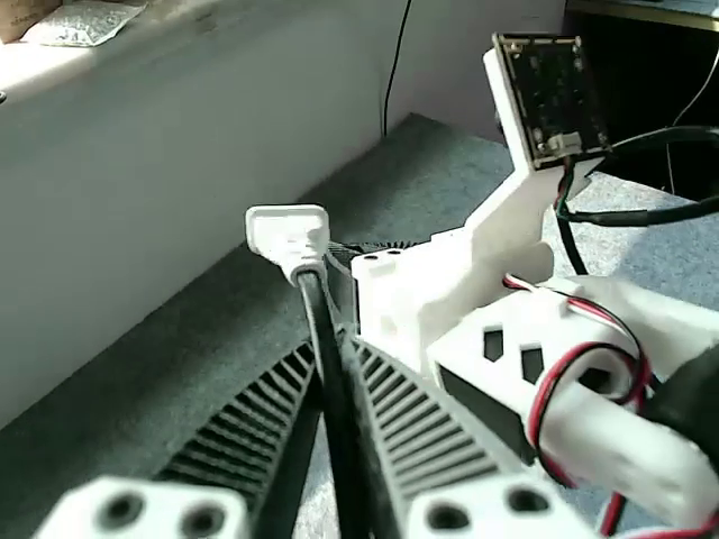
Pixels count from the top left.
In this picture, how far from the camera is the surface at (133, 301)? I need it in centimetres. 52.8 cm.
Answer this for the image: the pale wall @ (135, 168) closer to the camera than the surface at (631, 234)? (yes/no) Yes.
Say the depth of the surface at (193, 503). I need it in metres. 0.073 m.
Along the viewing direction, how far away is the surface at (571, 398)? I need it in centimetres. 13.9 cm.
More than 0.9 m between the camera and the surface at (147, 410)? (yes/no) No.
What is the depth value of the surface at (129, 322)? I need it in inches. 21.1 in.
